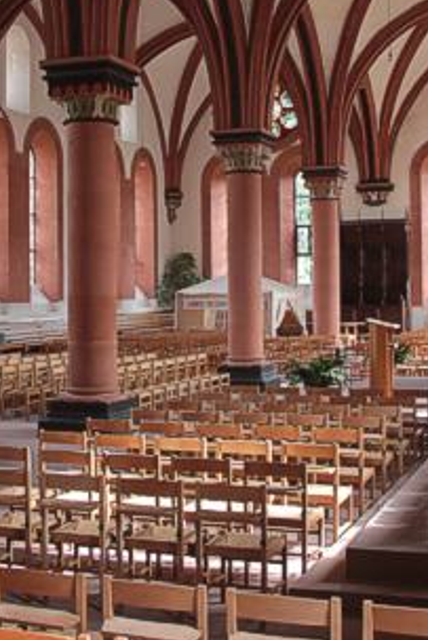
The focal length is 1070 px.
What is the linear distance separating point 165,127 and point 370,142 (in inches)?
275

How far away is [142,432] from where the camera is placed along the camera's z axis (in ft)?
34.1

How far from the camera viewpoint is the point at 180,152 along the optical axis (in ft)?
121

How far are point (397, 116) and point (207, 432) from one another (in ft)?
87.5

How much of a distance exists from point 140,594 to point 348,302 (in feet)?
101

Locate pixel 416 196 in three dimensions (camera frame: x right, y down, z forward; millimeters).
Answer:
(6707, -4099, 35319)

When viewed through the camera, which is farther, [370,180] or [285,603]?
[370,180]

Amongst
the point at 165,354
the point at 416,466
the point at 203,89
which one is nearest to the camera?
the point at 416,466

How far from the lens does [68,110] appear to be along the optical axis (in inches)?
568

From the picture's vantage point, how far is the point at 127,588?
4.94 metres

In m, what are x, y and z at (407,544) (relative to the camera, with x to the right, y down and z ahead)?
(1.44, 1.66, 8.16)

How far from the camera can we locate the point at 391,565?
790cm

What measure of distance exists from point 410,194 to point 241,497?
96.5 feet

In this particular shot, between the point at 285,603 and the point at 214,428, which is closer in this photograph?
the point at 285,603

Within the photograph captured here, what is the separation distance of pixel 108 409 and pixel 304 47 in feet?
45.2

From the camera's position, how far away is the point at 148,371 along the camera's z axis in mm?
19110

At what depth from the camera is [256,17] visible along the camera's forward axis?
19.9 metres

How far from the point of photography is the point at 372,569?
26.0ft

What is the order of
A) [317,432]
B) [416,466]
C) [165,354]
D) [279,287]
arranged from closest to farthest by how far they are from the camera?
[317,432], [416,466], [165,354], [279,287]

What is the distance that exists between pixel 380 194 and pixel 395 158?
4.83 ft

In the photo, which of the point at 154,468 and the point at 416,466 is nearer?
the point at 154,468

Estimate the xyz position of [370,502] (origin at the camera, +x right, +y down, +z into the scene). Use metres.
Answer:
(1.50, 1.75, 10.51)

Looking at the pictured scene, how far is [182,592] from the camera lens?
15.8ft
